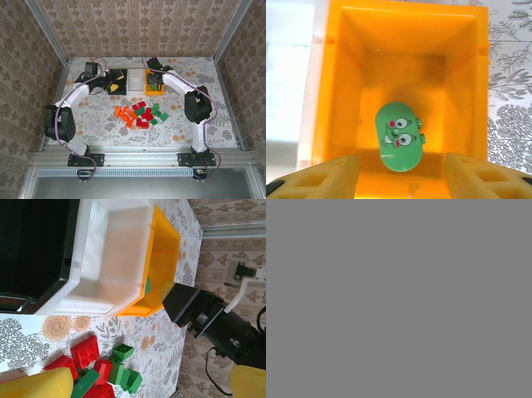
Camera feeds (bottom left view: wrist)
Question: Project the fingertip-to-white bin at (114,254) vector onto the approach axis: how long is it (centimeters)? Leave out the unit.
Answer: 23.3

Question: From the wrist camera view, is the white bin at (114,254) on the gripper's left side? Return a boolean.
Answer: true

